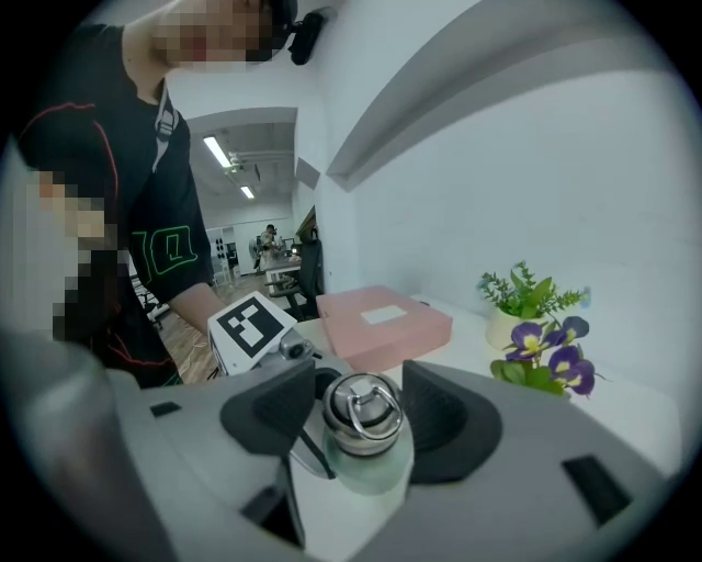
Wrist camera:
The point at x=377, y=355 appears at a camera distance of 10.2 inches.
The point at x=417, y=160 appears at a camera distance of 20.0 inches.
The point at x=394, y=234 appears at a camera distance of 29.2 inches.
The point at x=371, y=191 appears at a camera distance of 33.4 inches.
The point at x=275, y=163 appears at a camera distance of 120.6 inches.
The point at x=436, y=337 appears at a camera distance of 11.9 inches.
